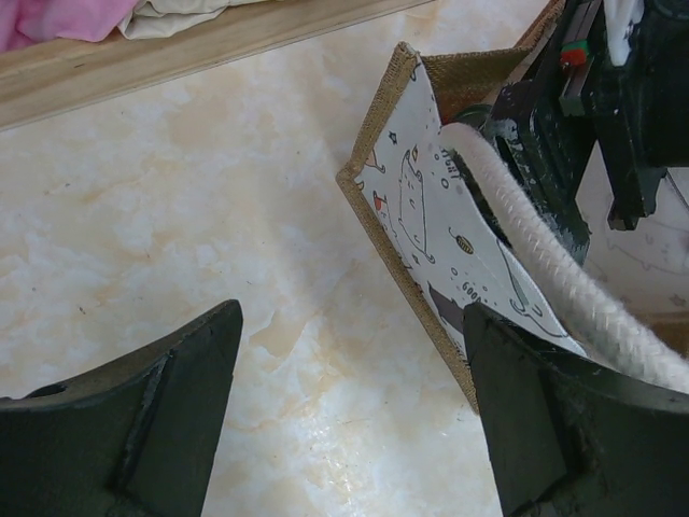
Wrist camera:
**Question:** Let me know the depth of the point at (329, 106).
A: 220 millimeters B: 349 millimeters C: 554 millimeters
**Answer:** B

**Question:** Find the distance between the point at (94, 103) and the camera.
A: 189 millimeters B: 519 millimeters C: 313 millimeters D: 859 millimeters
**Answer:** C

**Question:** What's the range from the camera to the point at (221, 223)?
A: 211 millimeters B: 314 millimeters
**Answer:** B

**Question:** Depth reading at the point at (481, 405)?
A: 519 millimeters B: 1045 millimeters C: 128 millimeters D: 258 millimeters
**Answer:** C

